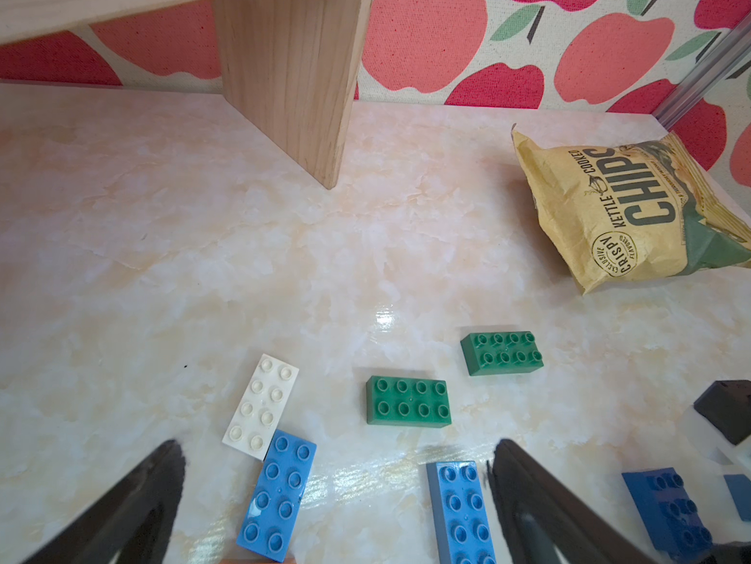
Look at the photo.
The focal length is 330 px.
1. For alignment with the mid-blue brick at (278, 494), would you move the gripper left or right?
Left.
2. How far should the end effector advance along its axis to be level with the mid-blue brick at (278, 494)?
6.5 centimetres.
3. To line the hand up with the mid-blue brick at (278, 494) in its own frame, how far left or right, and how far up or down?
Left by 4.0 centimetres, down by 13.0 centimetres.
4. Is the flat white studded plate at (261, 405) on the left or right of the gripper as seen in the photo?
Left.
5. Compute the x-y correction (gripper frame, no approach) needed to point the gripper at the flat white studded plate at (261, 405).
Left by 5.8 centimetres, down by 10.2 centimetres.
